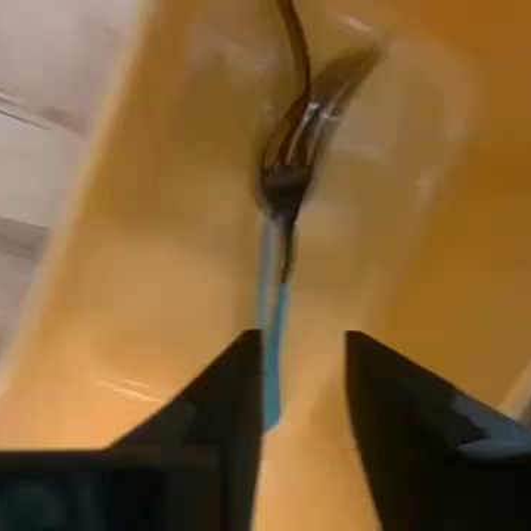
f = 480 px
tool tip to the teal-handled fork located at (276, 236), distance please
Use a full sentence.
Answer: From the end effector fingertips to the teal-handled fork located at (276, 236) it is 92mm.
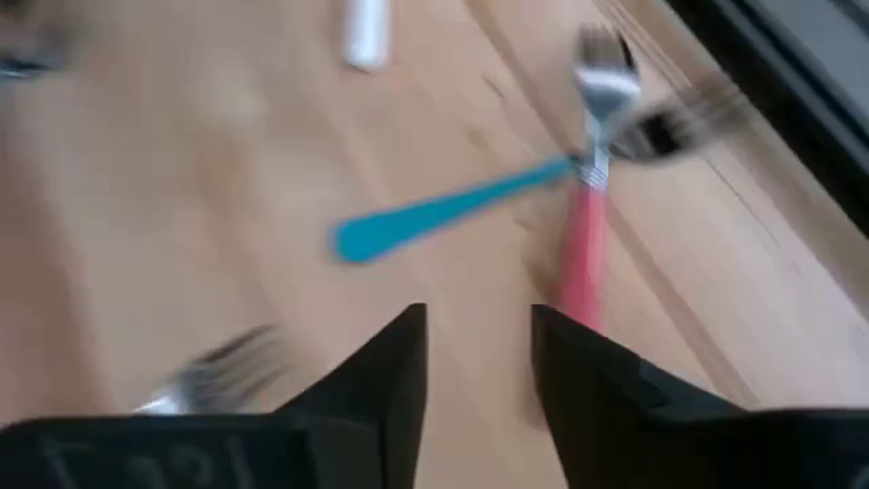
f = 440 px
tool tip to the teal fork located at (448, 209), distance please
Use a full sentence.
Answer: From the end effector fingertips to the teal fork located at (448, 209) it is 89mm.
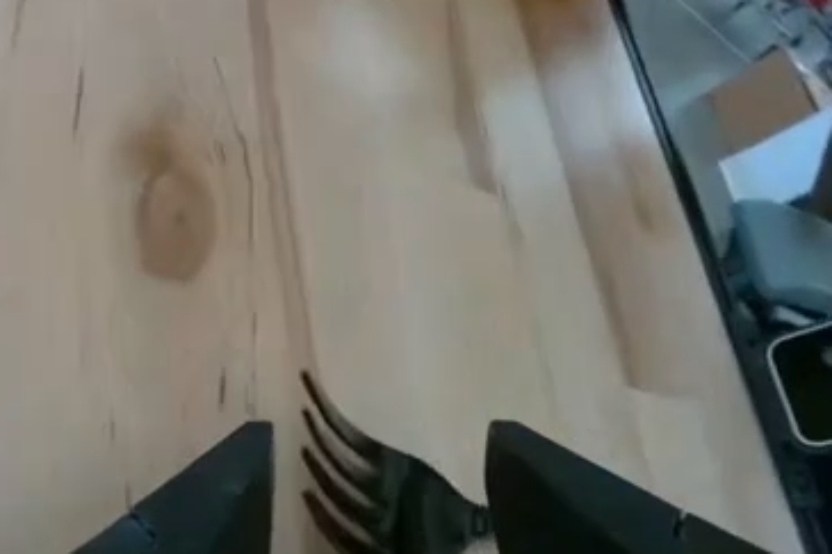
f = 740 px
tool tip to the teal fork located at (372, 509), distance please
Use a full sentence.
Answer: From the end effector fingertips to the teal fork located at (372, 509) it is 38mm.
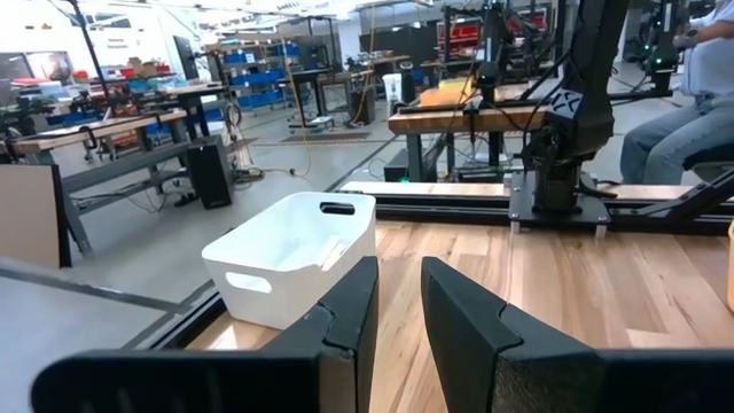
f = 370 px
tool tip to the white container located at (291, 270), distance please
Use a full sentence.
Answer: From the end effector fingertips to the white container located at (291, 270) it is 254mm.
